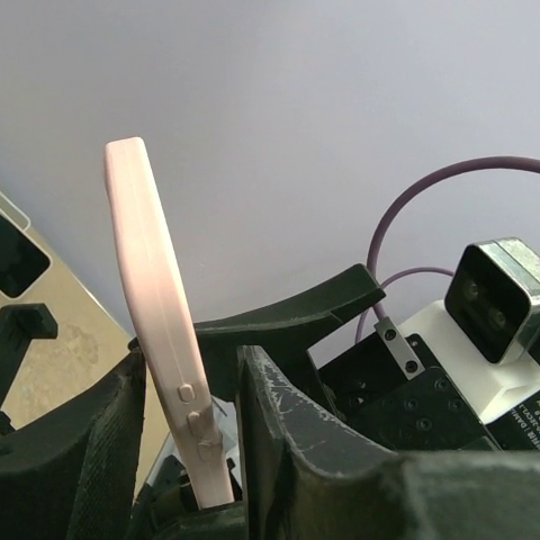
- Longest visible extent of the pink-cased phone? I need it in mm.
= 113
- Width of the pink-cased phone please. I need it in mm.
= 12
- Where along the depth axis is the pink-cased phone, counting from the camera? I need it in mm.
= 98
